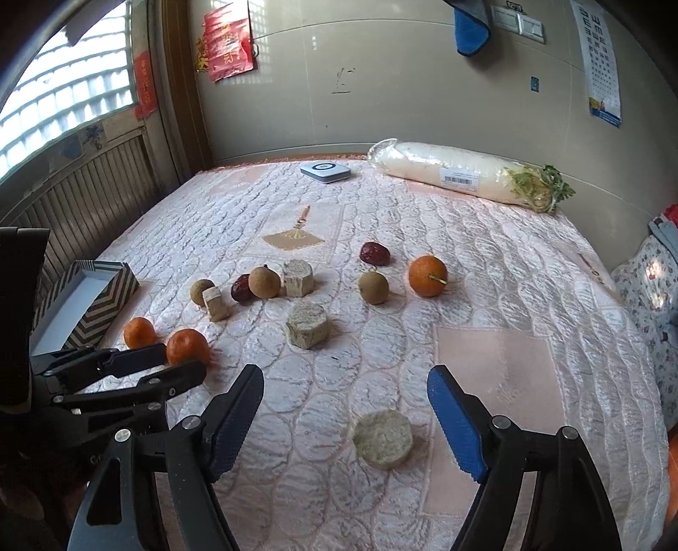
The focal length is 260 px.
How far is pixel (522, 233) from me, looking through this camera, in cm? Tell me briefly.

Pixel (522, 233) is at a depth of 26.0 centimeters.

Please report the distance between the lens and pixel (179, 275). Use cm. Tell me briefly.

From the viewpoint of this photo, pixel (179, 275) is 25.5 centimeters away.

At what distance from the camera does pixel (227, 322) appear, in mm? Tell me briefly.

Seen from the camera, pixel (227, 322) lies at a depth of 204 millimeters.

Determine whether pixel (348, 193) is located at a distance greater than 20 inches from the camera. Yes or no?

no

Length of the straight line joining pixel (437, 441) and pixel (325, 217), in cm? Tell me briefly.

The actual distance between pixel (437, 441) and pixel (325, 217) is close to 27.4 centimeters.

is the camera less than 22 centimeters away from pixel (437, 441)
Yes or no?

yes

